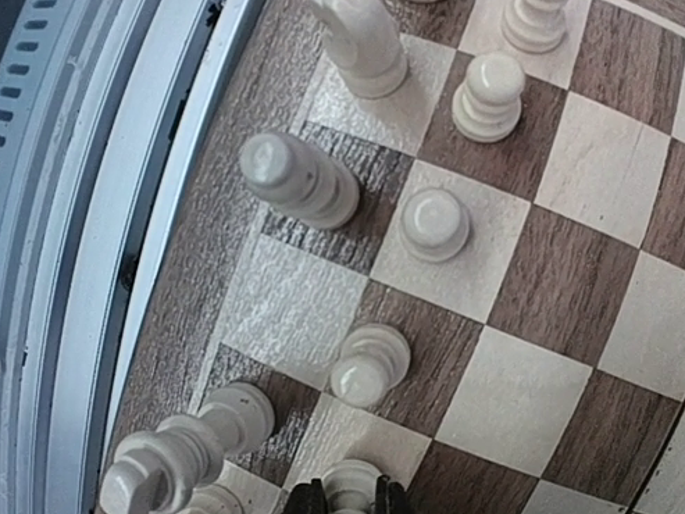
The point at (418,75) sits 0.111 metres from the camera.
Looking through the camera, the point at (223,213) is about 0.120 metres away.
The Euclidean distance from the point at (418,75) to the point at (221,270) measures 0.070 metres.
